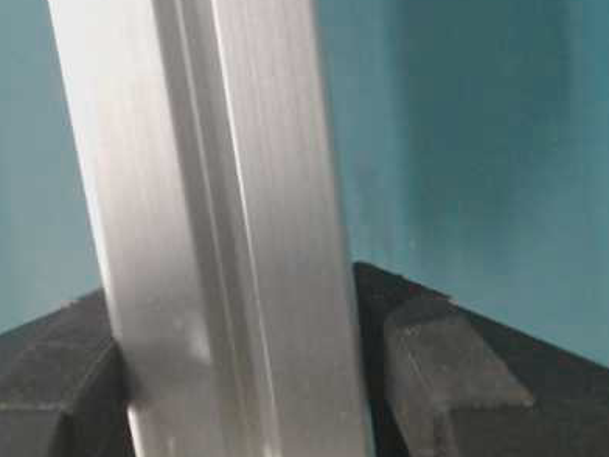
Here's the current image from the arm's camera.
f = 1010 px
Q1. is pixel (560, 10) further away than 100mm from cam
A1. Yes.

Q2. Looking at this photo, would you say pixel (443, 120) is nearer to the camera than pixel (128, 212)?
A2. No.

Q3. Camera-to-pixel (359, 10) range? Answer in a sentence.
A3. It's roughly 278mm from the lens.

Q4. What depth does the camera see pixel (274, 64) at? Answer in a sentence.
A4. That's 114mm.

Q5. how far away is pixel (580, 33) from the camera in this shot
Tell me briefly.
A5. Around 281mm.

